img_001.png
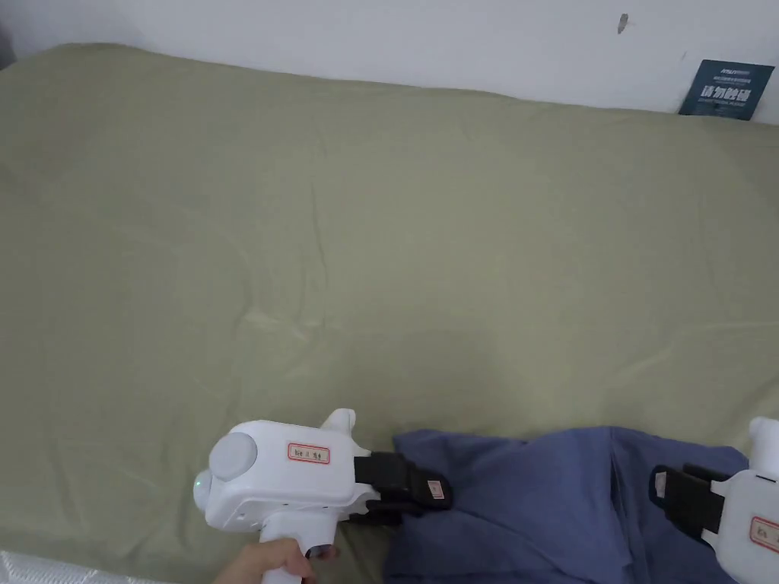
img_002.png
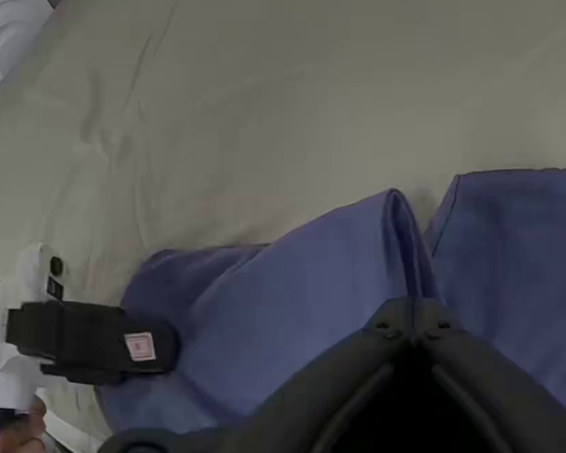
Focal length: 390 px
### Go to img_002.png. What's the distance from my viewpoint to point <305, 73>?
Close to 34 cm.

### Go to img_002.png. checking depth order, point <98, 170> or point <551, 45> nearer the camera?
Point <551, 45>, I think.

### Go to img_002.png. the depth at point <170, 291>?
It's 28 cm away.

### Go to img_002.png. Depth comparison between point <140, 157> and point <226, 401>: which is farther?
Point <140, 157> lies farther out.

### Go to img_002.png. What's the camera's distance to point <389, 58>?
About 30 cm.

